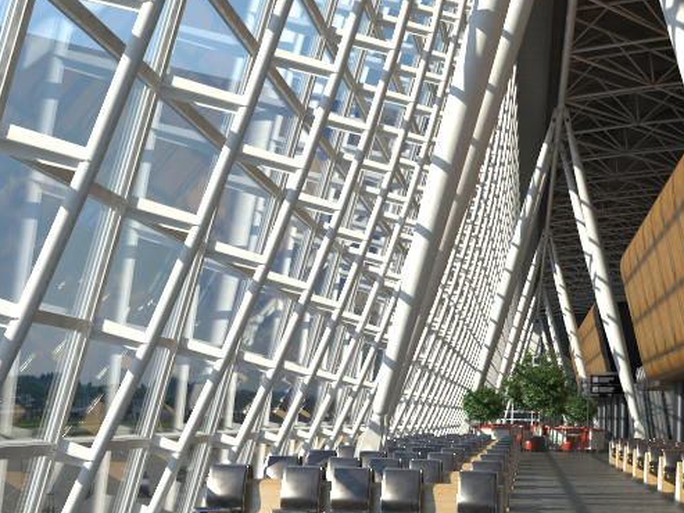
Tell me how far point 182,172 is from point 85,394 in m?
2.51

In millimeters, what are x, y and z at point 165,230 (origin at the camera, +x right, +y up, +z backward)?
(-1715, 236, -12269)

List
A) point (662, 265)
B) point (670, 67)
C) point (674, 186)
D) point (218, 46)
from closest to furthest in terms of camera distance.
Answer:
point (218, 46)
point (674, 186)
point (662, 265)
point (670, 67)

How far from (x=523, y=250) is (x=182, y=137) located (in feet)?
147

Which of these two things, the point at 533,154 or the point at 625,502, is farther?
the point at 533,154

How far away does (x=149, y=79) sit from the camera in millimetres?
10878

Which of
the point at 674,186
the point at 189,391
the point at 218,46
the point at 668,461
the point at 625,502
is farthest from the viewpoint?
the point at 674,186

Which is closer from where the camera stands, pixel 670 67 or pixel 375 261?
pixel 375 261

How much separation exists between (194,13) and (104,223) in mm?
2273

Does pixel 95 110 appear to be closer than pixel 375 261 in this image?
Yes

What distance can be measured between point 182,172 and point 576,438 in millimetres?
46087

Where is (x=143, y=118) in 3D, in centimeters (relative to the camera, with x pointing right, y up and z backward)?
(-173, 120, -1114)

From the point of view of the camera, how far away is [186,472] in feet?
51.2

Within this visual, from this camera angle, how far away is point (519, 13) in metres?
23.8

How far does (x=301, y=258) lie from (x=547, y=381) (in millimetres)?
34728

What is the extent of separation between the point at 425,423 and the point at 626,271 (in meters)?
9.82

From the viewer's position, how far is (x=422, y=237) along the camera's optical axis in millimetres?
20251

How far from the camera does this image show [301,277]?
748 inches

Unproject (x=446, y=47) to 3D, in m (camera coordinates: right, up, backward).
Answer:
(2.32, 4.57, -27.46)

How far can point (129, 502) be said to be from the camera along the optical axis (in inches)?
530

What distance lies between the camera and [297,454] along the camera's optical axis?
23.0 metres

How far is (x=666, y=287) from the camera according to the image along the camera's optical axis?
36.6m

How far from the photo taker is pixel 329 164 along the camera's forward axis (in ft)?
62.8
